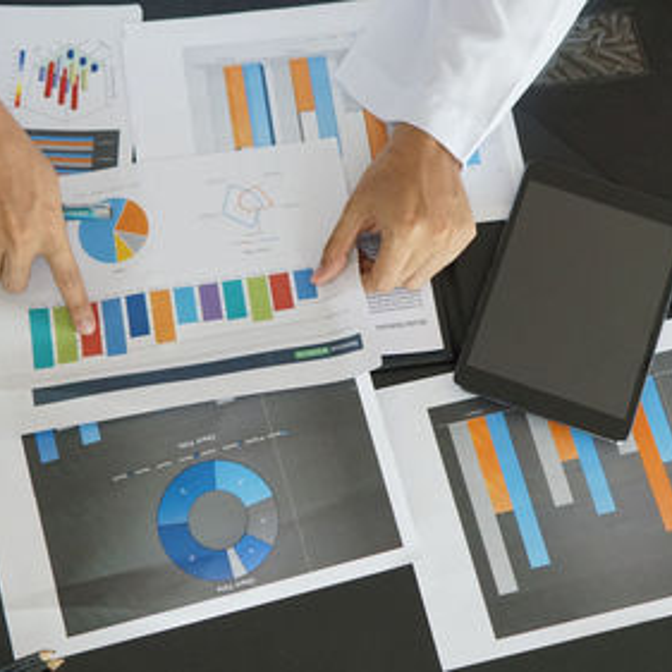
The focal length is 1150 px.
Camera-to-white paper sheet located at (634, 529) range? (Unit: cm) A rough figure will do. Digits only.
86
Give me the depth of the digital tablet. (Unit: cm) A rough figure will do. Digits only.
89
what is distance of the spot at pixel (154, 333) to the camera
(Unit: cm) A rough figure will do. Digits only.
88
What is the direct line distance between the white paper sheet located at (634, 529) and the spot at pixel (154, 333)? (Unit: cm) A rough figure will do. Digits only.
39
